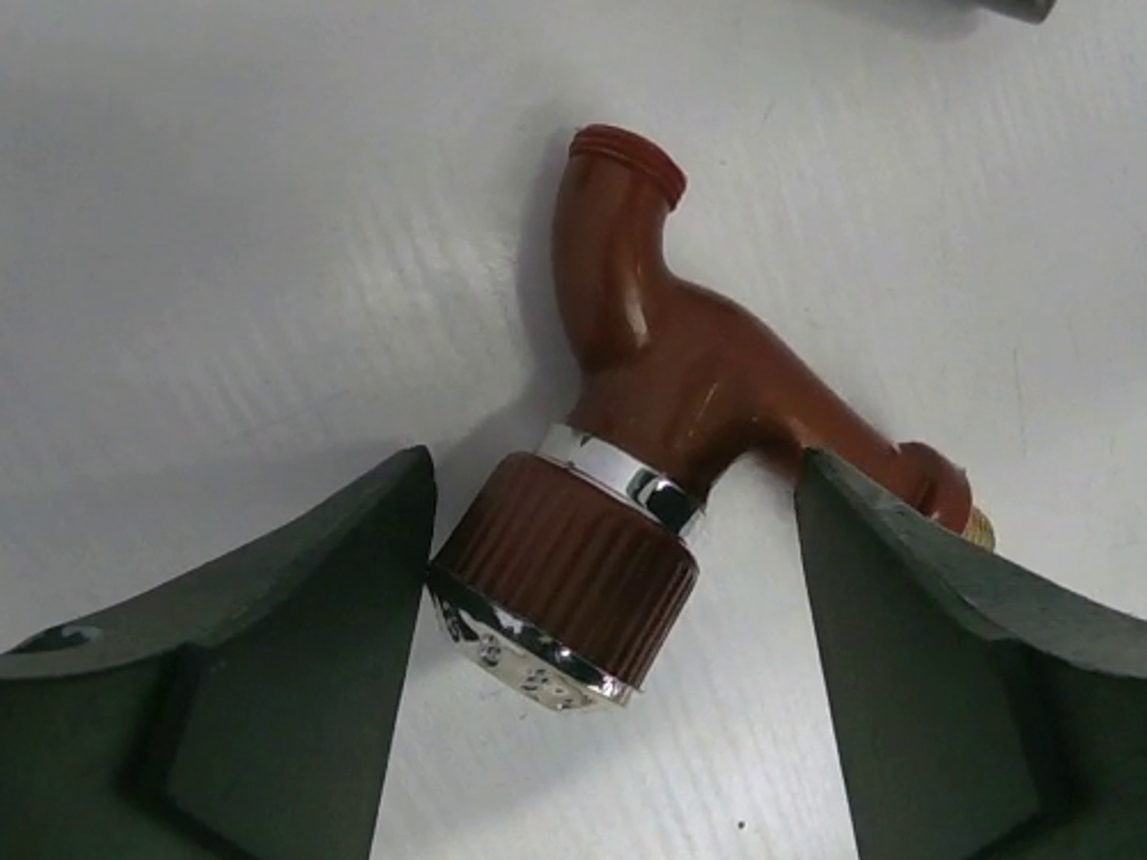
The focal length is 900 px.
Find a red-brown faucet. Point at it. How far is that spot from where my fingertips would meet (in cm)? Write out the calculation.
Where the fingertips would meet: at (613, 471), depth ≈ 14.9 cm
Red-brown faucet: at (563, 576), depth ≈ 13.4 cm
Forward = object depth - fingertip depth = 13.4 - 14.9 = -1.5 cm
Right of the fingertips ≈ -0.7 cm
Down from the fingertips ≈ 1.4 cm
Straight-line distance = √(forward² + right² + down²) = √((-1.5)² + (-0.7)² + 1.4²) = 2.2 cm
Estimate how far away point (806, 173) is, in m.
0.17
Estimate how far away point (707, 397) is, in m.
0.15
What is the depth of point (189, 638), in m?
0.07
